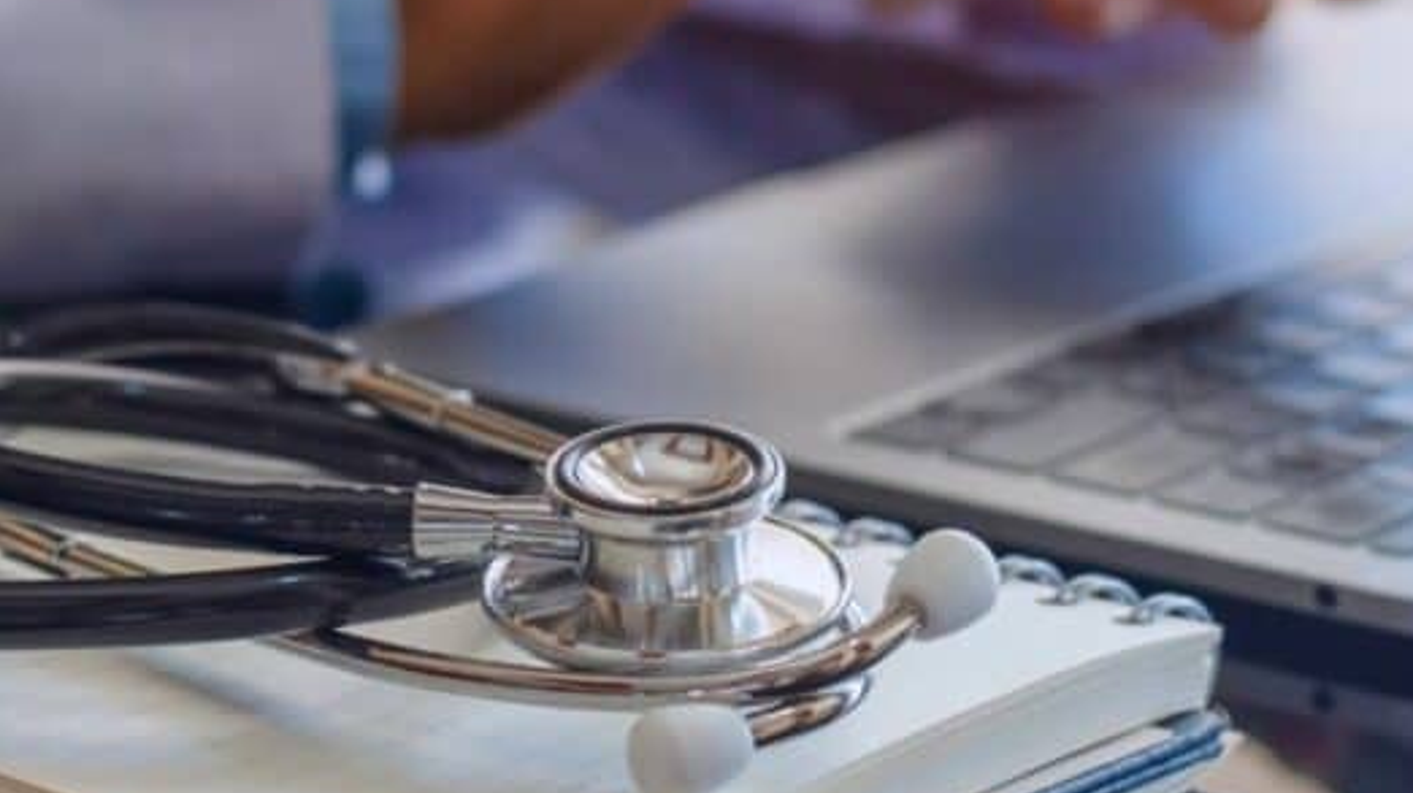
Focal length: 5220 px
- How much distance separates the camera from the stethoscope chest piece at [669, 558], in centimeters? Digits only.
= 59.1
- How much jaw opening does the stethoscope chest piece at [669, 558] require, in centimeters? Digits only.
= 4.0
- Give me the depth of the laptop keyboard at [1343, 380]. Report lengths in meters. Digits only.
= 0.806
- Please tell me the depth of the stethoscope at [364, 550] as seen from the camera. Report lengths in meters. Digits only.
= 0.598
